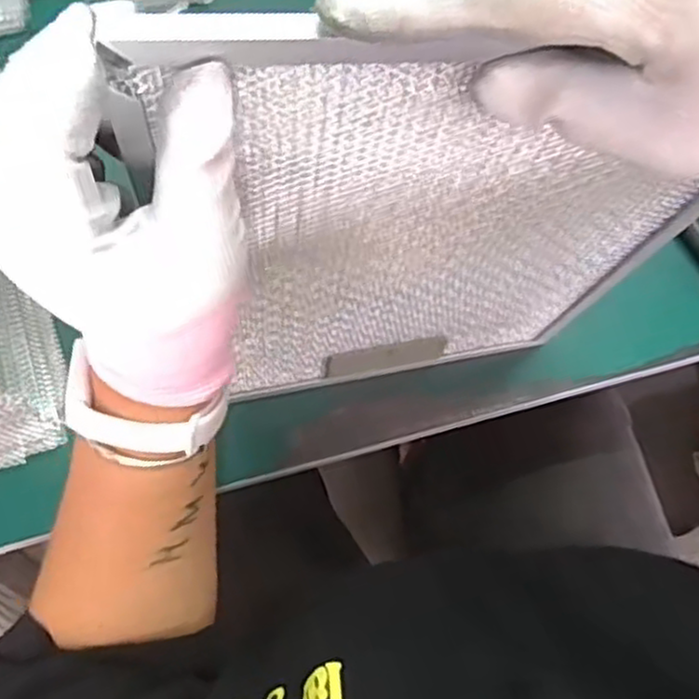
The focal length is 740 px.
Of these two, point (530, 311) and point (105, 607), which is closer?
point (105, 607)

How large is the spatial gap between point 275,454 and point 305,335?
0.118m

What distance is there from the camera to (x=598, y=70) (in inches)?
8.54

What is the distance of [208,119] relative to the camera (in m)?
0.223

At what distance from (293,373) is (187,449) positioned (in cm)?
21.6

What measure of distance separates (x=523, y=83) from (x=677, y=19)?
5.0 centimetres

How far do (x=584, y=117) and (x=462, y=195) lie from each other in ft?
0.306

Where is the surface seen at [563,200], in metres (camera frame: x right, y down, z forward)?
(0.095, -0.066, 0.333)

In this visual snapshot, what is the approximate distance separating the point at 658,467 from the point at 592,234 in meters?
1.059

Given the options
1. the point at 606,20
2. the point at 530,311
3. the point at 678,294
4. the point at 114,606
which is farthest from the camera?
the point at 678,294

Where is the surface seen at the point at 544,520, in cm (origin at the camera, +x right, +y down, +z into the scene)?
(16.7, 14.8, 64.0)

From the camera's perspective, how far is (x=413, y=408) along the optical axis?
556mm

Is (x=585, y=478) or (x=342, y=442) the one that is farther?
(x=585, y=478)

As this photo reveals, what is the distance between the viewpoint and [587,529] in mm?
633

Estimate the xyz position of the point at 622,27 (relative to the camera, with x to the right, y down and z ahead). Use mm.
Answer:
(68, -81, 190)

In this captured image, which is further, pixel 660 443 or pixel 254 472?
pixel 660 443

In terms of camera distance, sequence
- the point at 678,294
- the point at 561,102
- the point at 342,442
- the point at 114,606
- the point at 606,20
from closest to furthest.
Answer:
the point at 606,20
the point at 561,102
the point at 114,606
the point at 342,442
the point at 678,294

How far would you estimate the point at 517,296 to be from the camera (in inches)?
18.16

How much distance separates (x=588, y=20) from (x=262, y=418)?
15.18 inches

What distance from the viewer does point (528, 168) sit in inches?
11.78

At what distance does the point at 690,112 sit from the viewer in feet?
0.677

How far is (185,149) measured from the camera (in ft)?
0.747

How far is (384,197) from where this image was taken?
30.8 cm
